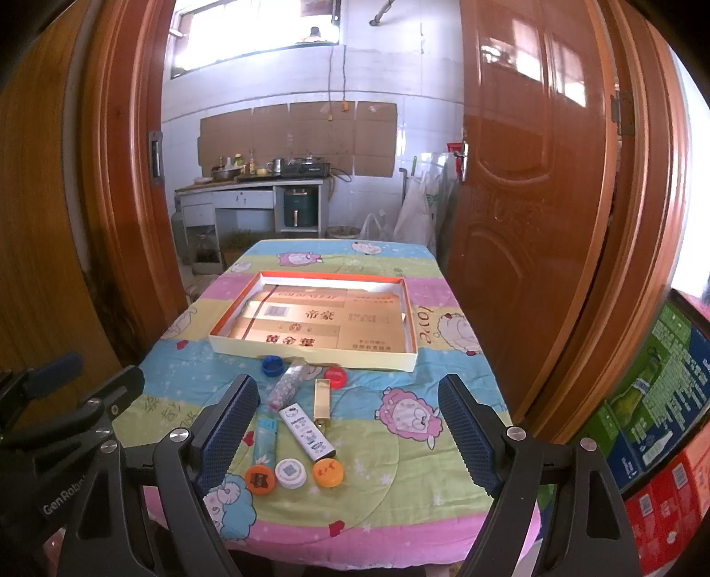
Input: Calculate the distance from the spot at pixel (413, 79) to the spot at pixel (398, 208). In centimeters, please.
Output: The distance is about 118.2 centimeters.
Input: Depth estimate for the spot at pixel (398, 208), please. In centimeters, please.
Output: Approximately 219.9 centimeters.
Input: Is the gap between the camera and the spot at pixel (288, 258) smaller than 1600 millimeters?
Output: yes
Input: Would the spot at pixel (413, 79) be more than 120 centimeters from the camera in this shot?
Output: yes
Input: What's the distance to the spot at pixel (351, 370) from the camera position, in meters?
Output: Around 0.358 meters.
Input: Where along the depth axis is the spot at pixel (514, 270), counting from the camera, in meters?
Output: 0.688 meters, roughly.
